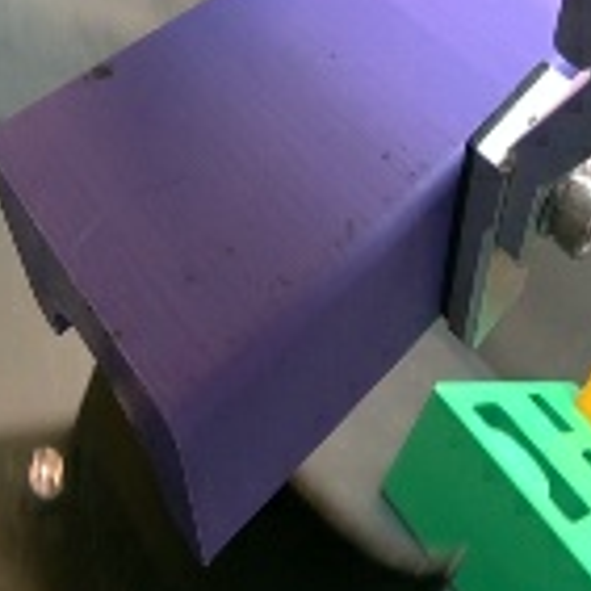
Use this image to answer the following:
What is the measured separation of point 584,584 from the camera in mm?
256

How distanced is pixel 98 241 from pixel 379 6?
0.202ft

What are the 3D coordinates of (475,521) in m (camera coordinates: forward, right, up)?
(0.288, 0.081, -0.076)

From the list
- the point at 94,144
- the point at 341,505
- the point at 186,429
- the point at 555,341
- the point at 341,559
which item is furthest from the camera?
the point at 555,341

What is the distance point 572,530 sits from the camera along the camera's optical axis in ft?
0.901

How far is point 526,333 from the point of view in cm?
55.8

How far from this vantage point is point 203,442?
0.088 meters

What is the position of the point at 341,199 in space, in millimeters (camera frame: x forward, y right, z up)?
(99, 7, 11)

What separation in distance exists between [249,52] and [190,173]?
0.078 feet

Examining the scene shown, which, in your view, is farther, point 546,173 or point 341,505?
point 341,505

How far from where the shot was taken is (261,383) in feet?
0.298

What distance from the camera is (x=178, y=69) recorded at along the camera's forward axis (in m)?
0.114

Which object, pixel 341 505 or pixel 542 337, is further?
pixel 542 337

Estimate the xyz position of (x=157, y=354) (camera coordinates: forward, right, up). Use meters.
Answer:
(0.088, -0.018, -0.006)

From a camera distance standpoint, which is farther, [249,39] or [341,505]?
[341,505]

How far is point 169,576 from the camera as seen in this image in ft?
0.643

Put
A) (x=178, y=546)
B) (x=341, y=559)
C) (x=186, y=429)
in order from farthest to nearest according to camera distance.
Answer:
(x=178, y=546) > (x=341, y=559) > (x=186, y=429)

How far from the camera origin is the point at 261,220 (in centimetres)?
9.8

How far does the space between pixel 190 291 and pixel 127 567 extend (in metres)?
0.121

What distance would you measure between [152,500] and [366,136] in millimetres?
130

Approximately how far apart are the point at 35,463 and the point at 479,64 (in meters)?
0.148

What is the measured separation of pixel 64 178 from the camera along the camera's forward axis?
4.07 inches

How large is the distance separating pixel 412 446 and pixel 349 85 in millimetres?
220
